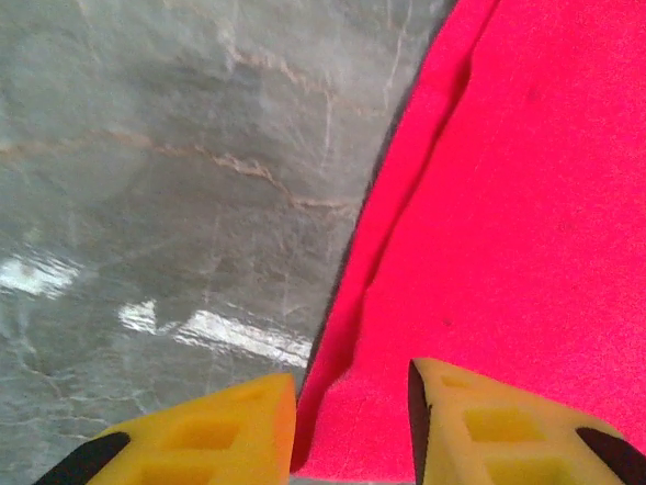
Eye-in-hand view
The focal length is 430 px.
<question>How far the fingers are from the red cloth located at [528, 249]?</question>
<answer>approximately 8.4 centimetres</answer>
